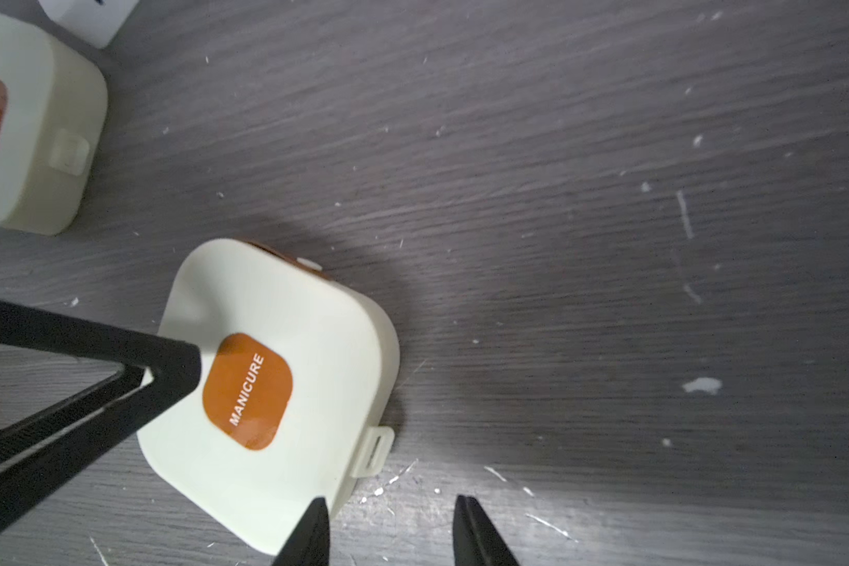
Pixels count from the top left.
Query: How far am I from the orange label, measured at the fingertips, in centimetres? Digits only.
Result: 8.0
